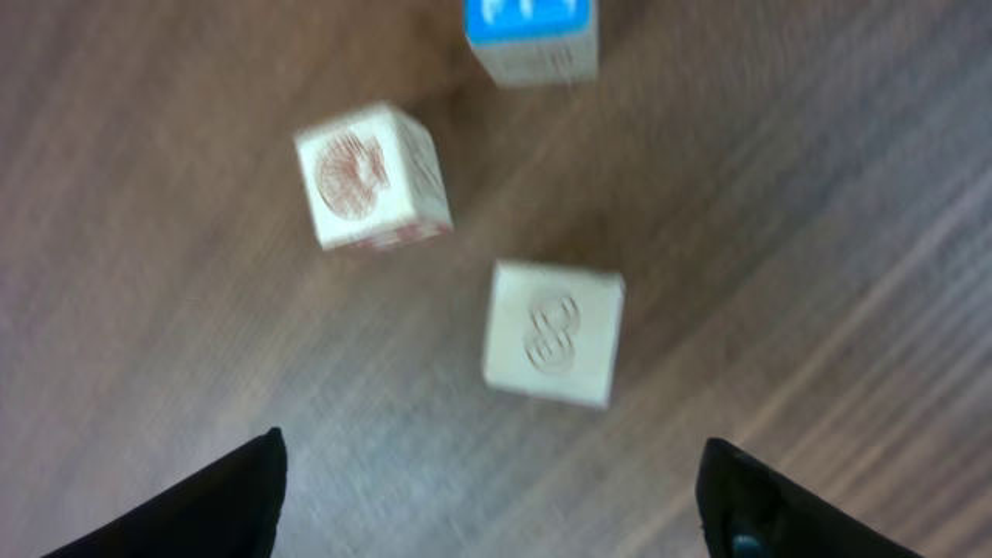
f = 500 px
Prompt: If the photo is rotated 90 degrees clockwise, which ends up farther left: the red-brown shell drawing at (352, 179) or the blue-marked cube at (532, 36)?
Response: The red-brown shell drawing.

Prompt: With x set to the blue-marked cube at (532, 36)'s center column, would img[:, :x] contain the red-brown shell drawing's center?
Response: Yes.

Prompt: If this photo were flipped top to bottom, would the red-brown shell drawing appear to the left or right of the blue-marked cube at (532, 36)?
Response: Left.

